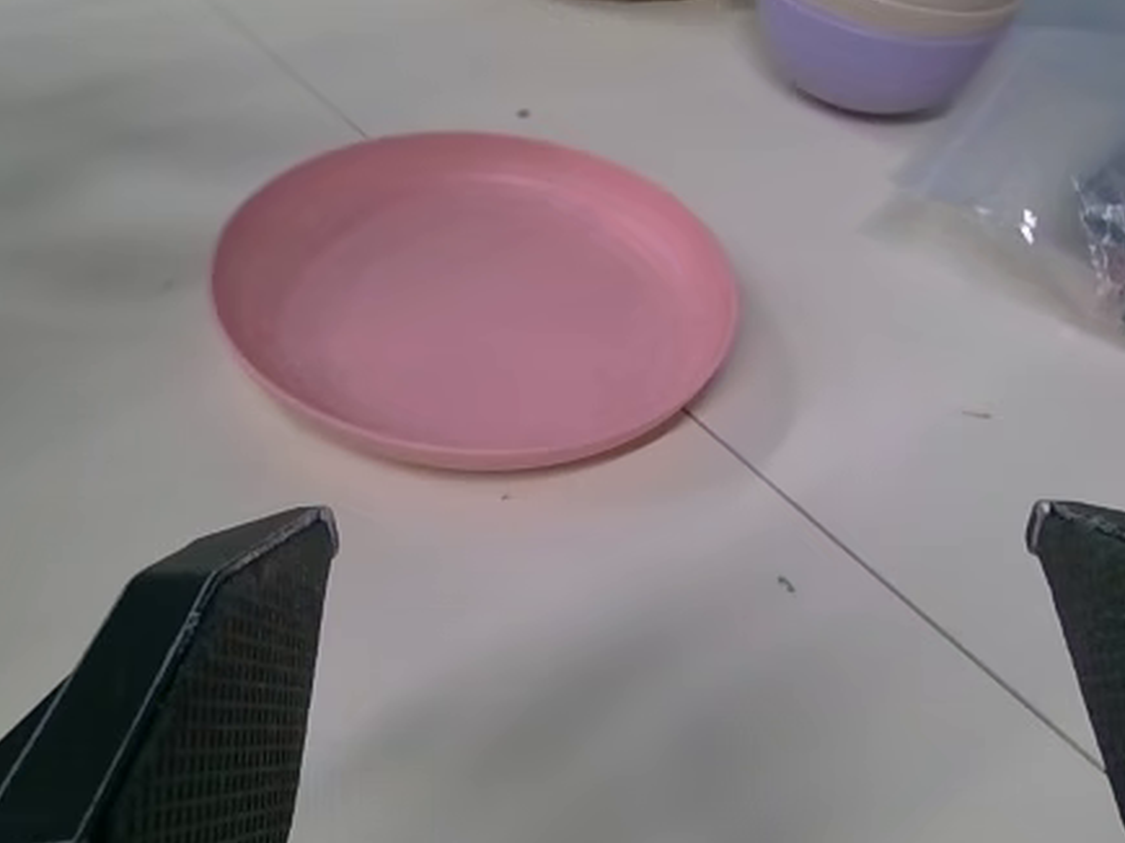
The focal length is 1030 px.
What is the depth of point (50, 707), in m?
0.066
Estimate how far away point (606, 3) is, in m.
0.655
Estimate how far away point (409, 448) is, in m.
0.332
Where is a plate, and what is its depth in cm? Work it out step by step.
Pixel: (464, 301)
Edge pixels: (215, 302), (735, 302)
Size in the image = 735 − 215 = 520 px
Real size ≈ 19.7 cm
Distance = focal length × real size / size in the image = 1030 × 19.7 / 520 = 39.0 cm
